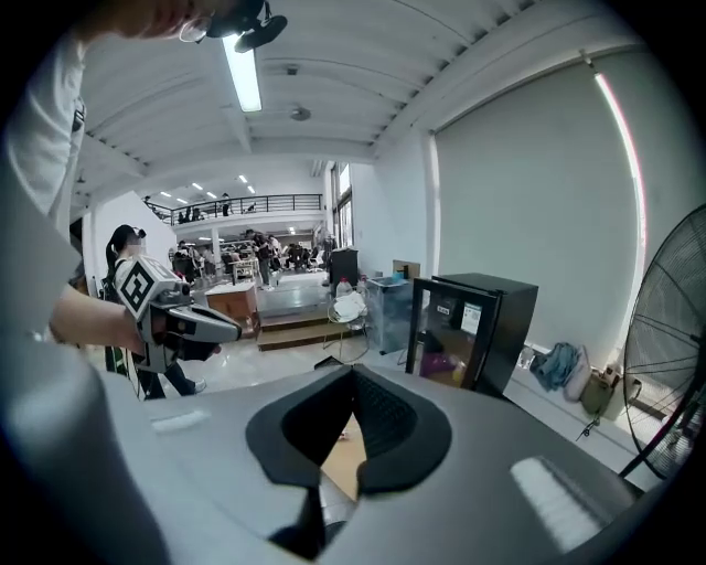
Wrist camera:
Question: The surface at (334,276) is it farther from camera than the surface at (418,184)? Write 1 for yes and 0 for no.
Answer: 1

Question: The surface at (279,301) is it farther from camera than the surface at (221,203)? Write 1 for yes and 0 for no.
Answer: 0

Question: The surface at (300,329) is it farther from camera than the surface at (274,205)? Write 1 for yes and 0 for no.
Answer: 0

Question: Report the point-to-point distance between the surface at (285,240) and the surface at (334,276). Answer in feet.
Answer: The distance is about 13.1ft.

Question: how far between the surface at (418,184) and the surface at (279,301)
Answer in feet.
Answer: Around 9.1ft.

